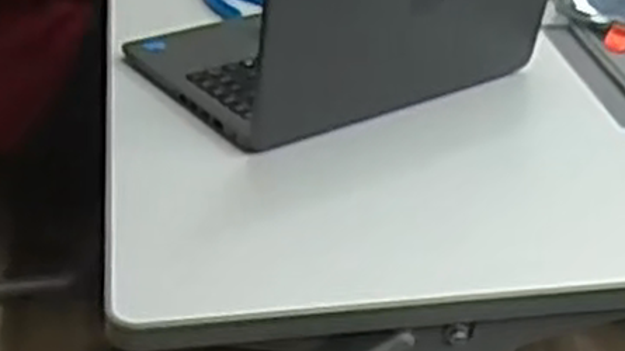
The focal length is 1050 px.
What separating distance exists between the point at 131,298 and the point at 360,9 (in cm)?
30.0

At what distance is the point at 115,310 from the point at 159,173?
0.526 feet

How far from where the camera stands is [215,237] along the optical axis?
76.3 centimetres

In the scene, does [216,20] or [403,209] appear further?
[216,20]

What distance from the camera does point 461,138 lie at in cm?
91.2

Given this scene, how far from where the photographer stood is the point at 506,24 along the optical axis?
953mm

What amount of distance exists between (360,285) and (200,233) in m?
0.121

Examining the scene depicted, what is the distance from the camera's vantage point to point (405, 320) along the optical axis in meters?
0.754

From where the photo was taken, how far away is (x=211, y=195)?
0.805 metres

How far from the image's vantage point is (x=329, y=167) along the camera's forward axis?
0.857 metres

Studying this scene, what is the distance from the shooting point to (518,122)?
93.2 cm

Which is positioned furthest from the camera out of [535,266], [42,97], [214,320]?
[42,97]

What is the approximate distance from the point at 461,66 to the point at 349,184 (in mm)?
189

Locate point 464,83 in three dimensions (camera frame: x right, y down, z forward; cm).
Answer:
(14.1, -8.5, 96.9)

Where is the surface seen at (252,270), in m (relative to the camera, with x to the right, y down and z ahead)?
(-0.041, 0.066, 0.736)

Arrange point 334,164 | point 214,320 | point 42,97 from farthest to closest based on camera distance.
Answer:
point 42,97
point 334,164
point 214,320

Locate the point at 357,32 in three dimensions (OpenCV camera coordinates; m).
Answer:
(0.037, -0.115, 0.856)

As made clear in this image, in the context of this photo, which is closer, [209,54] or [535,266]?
[535,266]

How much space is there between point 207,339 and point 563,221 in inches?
11.80

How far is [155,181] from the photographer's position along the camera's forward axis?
2.658 ft

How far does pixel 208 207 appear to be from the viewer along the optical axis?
79.3cm

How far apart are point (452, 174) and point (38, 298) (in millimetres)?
1003

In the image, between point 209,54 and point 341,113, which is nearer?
point 341,113
